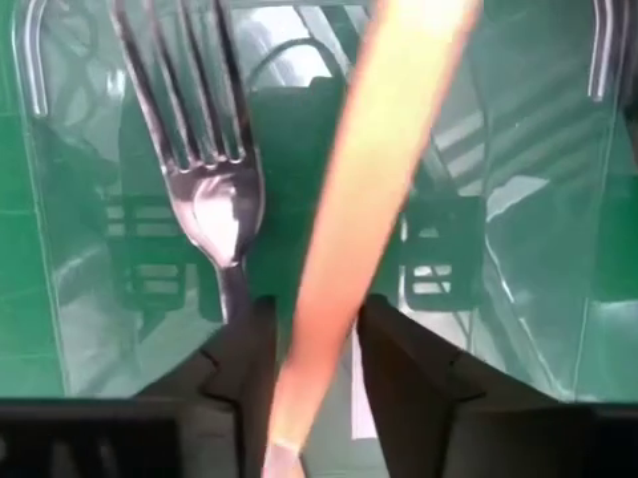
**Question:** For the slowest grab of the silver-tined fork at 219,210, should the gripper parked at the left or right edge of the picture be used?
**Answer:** right

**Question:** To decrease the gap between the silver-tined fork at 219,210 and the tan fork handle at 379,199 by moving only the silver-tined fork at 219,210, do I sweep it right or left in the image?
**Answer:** right

